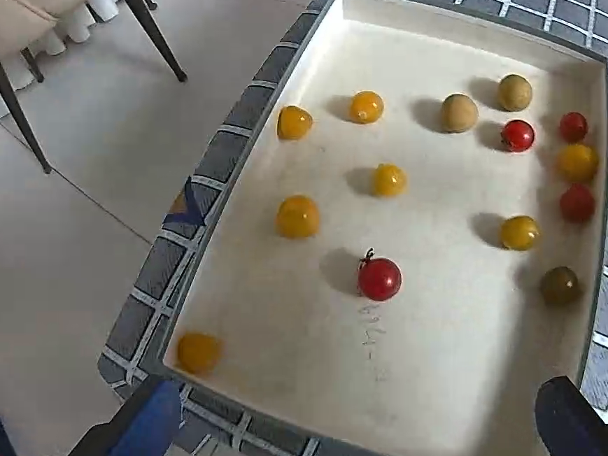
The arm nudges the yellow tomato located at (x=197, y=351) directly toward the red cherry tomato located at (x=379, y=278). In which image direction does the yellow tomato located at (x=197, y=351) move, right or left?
right
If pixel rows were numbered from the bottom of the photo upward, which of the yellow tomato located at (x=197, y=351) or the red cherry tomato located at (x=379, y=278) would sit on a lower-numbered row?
the yellow tomato
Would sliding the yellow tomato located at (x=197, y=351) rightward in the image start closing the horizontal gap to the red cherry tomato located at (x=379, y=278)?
yes
